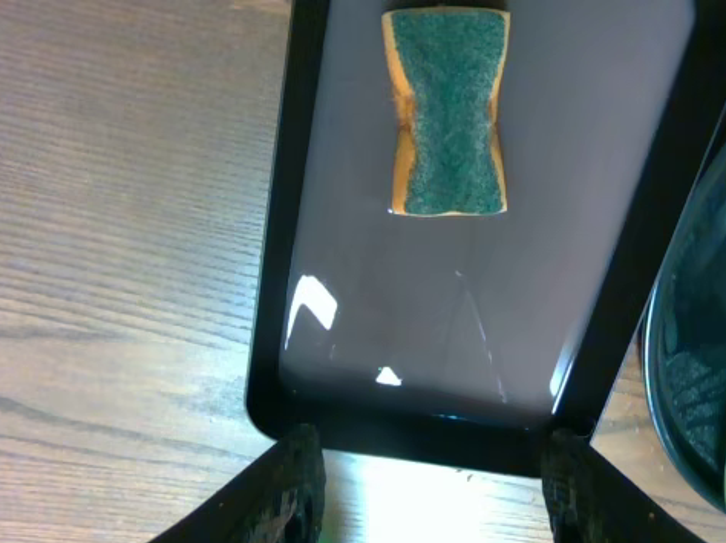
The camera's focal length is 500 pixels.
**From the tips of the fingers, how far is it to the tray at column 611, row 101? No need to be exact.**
22 cm

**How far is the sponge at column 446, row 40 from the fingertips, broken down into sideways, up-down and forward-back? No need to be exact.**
right by 1 cm, up by 7 cm, forward by 16 cm

